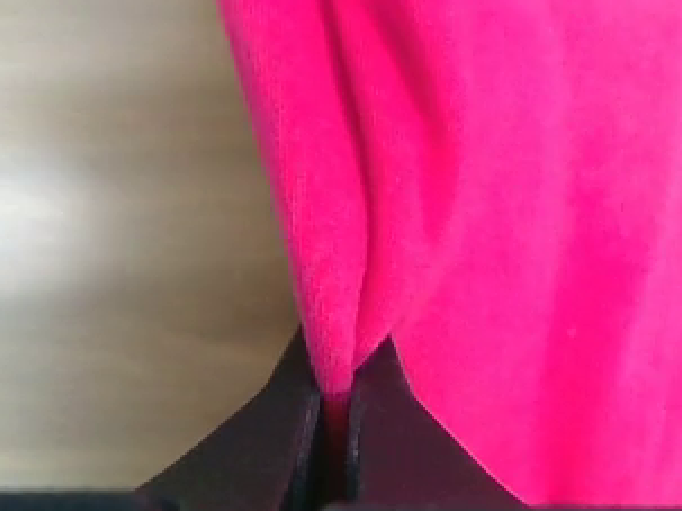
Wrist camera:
Checking: how far is the pink cloth at pixel [649, 131] from pixel [471, 253]? Answer: 6.1cm
please estimate depth for pixel [84, 449] Answer: 21.5cm
distance camera the pink cloth at pixel [649, 131] Answer: 22.8cm
